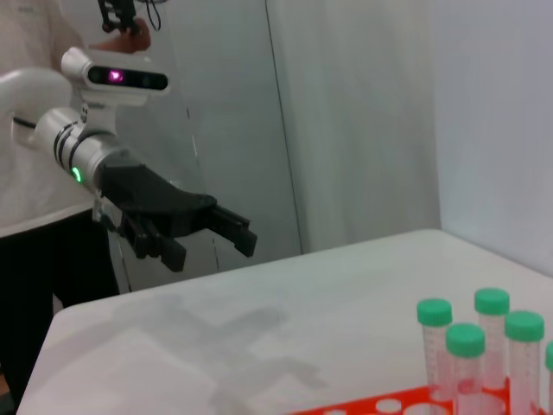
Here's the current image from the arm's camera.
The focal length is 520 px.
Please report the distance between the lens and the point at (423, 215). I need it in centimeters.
Estimated at 109.5 centimeters.
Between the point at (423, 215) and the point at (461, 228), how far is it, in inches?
I'd say 10.0 inches.
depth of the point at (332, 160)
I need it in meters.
I'd say 1.488 meters.
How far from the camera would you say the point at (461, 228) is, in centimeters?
The camera is 84.1 centimeters from the point at (461, 228).
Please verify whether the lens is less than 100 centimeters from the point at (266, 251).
no
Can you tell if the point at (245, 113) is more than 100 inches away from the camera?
no
